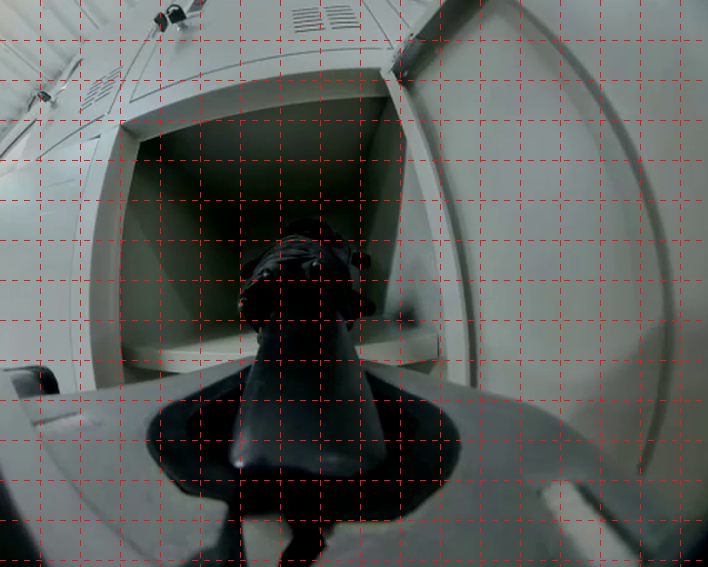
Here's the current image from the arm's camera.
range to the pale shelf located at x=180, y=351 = 15.2 centimeters.
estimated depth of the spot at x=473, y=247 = 12.0 centimeters.
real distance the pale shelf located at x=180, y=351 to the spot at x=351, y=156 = 32.2 centimeters.
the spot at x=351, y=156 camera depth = 29.2 centimeters.
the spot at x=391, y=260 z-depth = 28.2 centimeters.
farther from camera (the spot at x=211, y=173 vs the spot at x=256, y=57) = The spot at x=211, y=173.
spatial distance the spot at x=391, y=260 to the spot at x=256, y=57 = 26.4 centimeters.
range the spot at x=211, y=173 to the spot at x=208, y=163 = 2.8 centimeters.
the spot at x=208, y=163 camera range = 23.6 centimeters.
